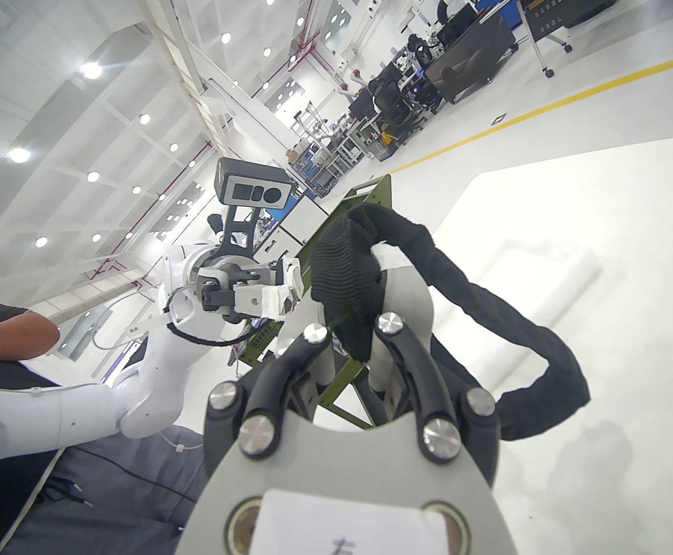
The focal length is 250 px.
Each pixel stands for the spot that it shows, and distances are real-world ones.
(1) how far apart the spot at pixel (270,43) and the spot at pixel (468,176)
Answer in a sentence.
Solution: The distance from the spot at pixel (270,43) to the spot at pixel (468,176) is 599 cm.
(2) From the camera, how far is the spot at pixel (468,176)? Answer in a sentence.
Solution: The spot at pixel (468,176) has a depth from the camera of 210 cm.
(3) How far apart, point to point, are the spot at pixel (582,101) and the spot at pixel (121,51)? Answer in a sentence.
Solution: The distance of the spot at pixel (582,101) from the spot at pixel (121,51) is about 497 cm.
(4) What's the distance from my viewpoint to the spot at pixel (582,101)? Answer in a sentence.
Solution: The photo places the spot at pixel (582,101) at a depth of 160 cm.
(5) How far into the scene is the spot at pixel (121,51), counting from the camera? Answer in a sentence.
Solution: The depth at the spot at pixel (121,51) is 283 cm.
